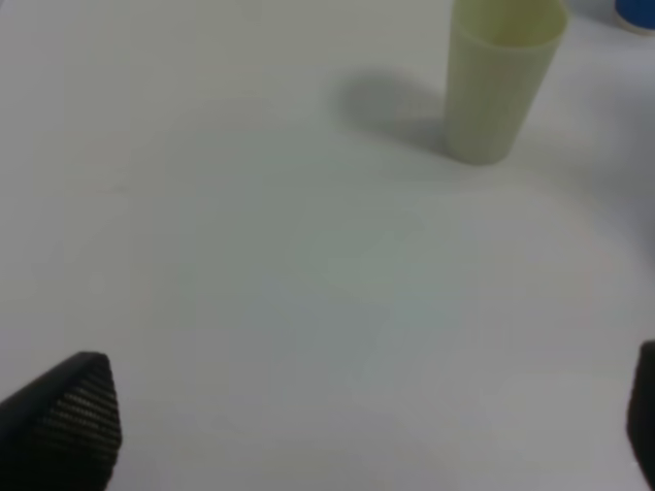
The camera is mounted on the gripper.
1. Depth of the spot at pixel 299,323 from the viewer in mm? Roughly is fine. Use a full sentence.
The z-distance from the camera to the spot at pixel 299,323 is 384 mm.
2. Need depth of the spot at pixel 30,285 from the camera. Answer in mm. Roughly is fine. Use a full sentence.
The estimated depth of the spot at pixel 30,285 from the camera is 405 mm.
3. Distance of the spot at pixel 437,425 from the lens in mm? Roughly is fine. Use a full sentence.
Measured from the camera, the spot at pixel 437,425 is 342 mm away.
4. Is the spot at pixel 190,223 more than 200 mm from where the picture was taken? Answer yes or no.
yes
5. Find the distance between the spot at pixel 388,294 and the camera. Answer in mm. Roughly is fine. Use a full sentence.
The z-distance from the camera to the spot at pixel 388,294 is 396 mm.
